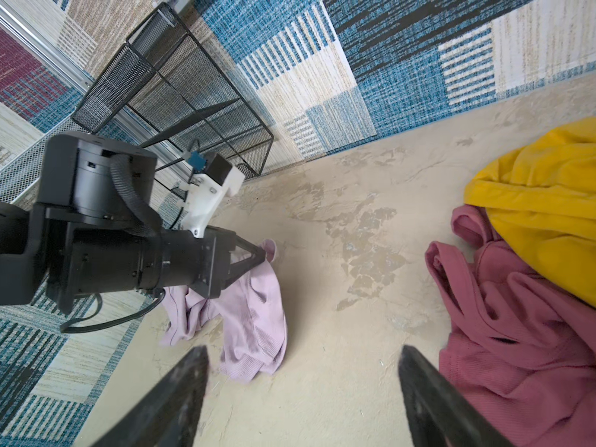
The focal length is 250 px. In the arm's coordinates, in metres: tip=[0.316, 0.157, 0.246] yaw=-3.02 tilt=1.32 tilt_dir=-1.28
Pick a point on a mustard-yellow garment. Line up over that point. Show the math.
Mustard-yellow garment: at (571, 196)
Spot straight below the gripper: (437, 440)
Gap right in the picture ≈ 0.169 m
Gap up in the picture ≈ 0.122 m
Picture right, in the arm's axes = (cos(yaw), sin(yaw)) = (cos(-3.02), sin(-3.02)) = (-0.993, -0.121)
Picture up, in the arm's axes = (-sin(yaw), cos(yaw)) = (0.121, -0.993)
Move = gap right · picture right + gap up · picture up = 0.169 · (-0.993, -0.121) + 0.122 · (0.121, -0.993) = (-0.153, -0.142) m
New position = tip + move = (0.316, 0.157) + (-0.153, -0.142) = (0.163, 0.015) m
Distance to move = √((-0.153)² + (-0.142)²) = 0.209 m
Lined up already (within 0.02 m)? 0.209 ≥ 0.02, so no
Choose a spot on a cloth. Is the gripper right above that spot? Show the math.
Cloth: at (564, 382)
Spot straight below the gripper: (437, 440)
Gap right in the picture ≈ 0.104 m
Gap up in the picture ≈ 0.020 m
Picture right, in the arm's axes = (cos(yaw), sin(yaw)) = (cos(-3.02), sin(-3.02)) = (-0.993, -0.121)
Picture up, in the arm's axes = (-sin(yaw), cos(yaw)) = (0.121, -0.993)
Move = gap right · picture right + gap up · picture up = 0.104 · (-0.993, -0.121) + 0.020 · (0.121, -0.993) = (-0.101, -0.032) m
New position = tip + move = (0.316, 0.157) + (-0.101, -0.032) = (0.215, 0.125) m
Distance to move = √((-0.101)² + (-0.032)²) = 0.106 m
Lined up (within 0.02 m)? 0.106 ≥ 0.02, so no
